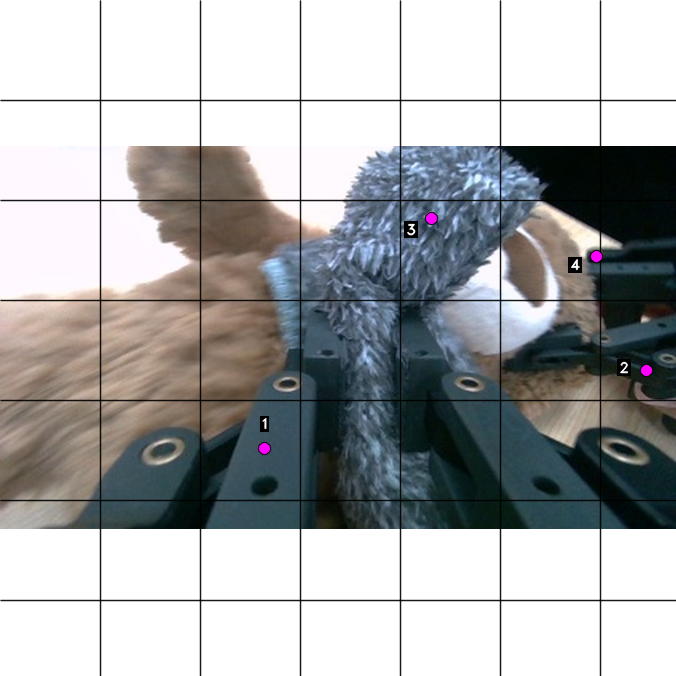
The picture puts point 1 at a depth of 5.9 cm.
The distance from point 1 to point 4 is 21.9 cm.
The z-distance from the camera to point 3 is 9.3 cm.
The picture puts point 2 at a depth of 15.4 cm.
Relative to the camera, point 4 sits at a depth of 19.5 cm.
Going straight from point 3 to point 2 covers 13.8 cm.
